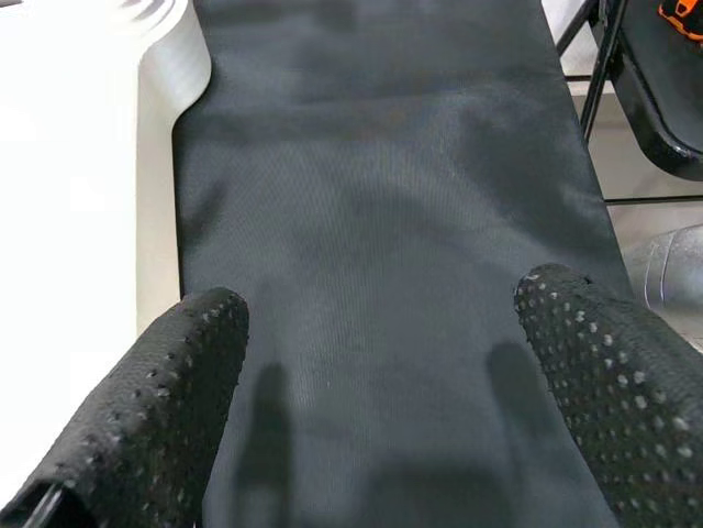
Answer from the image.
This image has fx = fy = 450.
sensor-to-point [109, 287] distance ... 14.6 cm
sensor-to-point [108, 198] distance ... 15.9 cm
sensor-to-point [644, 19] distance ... 61.4 cm
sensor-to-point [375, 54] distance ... 22.4 cm
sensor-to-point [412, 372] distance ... 15.9 cm
